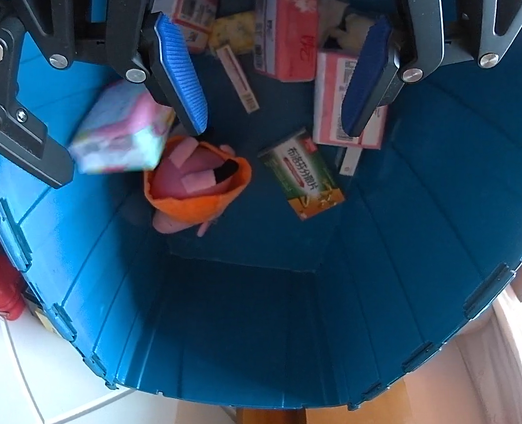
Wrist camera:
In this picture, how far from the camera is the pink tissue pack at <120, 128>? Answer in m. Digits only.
0.183
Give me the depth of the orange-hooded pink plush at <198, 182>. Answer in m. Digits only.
0.296
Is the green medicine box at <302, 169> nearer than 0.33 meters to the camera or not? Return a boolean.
false
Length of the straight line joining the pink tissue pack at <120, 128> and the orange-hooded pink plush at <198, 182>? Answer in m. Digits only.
0.123
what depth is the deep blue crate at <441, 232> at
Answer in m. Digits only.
0.235
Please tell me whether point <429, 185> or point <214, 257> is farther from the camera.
point <214, 257>
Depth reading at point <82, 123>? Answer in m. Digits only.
0.196
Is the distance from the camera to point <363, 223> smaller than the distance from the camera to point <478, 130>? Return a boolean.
false
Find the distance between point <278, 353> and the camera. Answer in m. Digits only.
0.440
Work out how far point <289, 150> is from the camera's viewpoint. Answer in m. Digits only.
0.405
